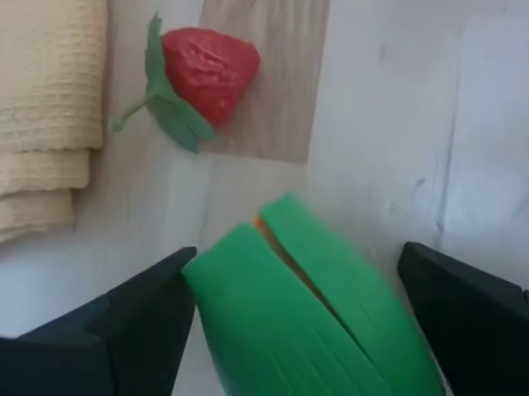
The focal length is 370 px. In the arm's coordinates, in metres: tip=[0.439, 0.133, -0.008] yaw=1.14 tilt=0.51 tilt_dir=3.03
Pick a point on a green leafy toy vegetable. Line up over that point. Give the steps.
Green leafy toy vegetable: pixel (294, 295)
Where the gripper would land: (303, 258)
Offset right in the image ≈ 0.001 m
Offset up in the image ≈ -0.006 m
Image right, in the arm's axes = (cos(yaw), sin(yaw)) = (cos(1.14), sin(1.14)) = (0.418, 0.909)
Image up, in the arm's axes = (-sin(yaw), cos(yaw)) = (-0.909, 0.418)
Move = offset right × image right + offset up × image up = 0.001 × (0.418, 0.909) + (-0.006) × (-0.909, 0.418) = (0.006, -0.002) m
Goal = tip + move = (0.439, 0.133) + (0.006, -0.002) = (0.445, 0.131) m
Distance to move = √(0.006² + (-0.002)²) = 0.006 m
Lined up already (within 0.02 m)? 0.006 < 0.02, so yes
